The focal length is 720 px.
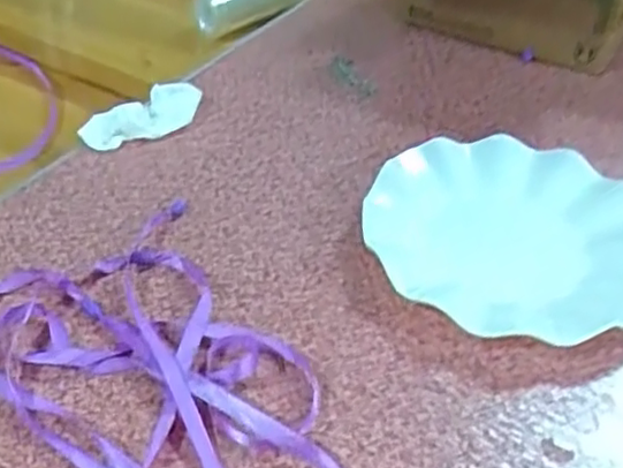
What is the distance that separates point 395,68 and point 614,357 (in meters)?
0.315

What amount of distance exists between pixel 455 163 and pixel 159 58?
13.75 inches

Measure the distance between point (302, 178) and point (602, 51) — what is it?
287mm

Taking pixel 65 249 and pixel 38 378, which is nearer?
pixel 38 378

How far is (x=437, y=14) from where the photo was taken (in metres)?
0.664

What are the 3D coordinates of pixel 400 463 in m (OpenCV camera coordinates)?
(0.044, 0.115, 0.361)

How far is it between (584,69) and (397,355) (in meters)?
0.352

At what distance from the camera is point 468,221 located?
0.475 meters

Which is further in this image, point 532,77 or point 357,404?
point 532,77

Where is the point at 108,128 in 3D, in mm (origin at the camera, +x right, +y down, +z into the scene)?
(-154, -80, 542)

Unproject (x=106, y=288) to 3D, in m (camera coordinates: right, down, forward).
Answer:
(-0.128, 0.034, 0.443)

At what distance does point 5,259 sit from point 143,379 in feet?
0.461

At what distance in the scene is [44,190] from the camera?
0.511 m

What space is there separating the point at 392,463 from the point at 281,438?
0.187 ft

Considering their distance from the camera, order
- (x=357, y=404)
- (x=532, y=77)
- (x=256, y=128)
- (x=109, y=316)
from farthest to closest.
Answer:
(x=532, y=77) > (x=256, y=128) > (x=109, y=316) > (x=357, y=404)

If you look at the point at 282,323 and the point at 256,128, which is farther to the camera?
the point at 256,128

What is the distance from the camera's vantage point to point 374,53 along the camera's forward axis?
0.648m

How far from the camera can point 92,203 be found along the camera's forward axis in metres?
0.499

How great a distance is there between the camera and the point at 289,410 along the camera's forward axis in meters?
0.384

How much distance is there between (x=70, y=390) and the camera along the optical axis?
0.387 meters

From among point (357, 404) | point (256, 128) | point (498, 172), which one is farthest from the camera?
point (256, 128)

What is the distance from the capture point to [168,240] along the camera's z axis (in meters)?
0.473

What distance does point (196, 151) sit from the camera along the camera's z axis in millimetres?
545
